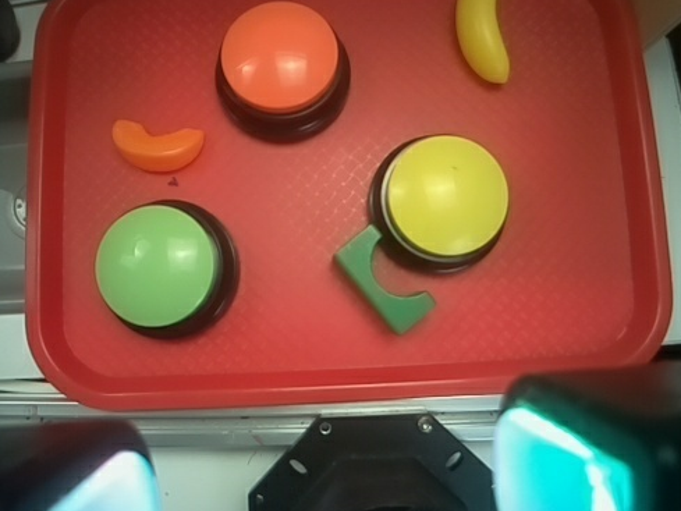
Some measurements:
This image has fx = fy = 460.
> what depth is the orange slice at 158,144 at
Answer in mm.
Roughly 295 millimeters.
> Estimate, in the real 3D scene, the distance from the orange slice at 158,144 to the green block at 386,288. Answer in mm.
Roughly 174 millimeters.
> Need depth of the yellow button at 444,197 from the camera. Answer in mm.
Roughly 270 millimeters.
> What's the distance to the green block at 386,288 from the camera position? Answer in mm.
Roughly 295 millimeters.
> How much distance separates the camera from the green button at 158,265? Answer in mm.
Roughly 261 millimeters.
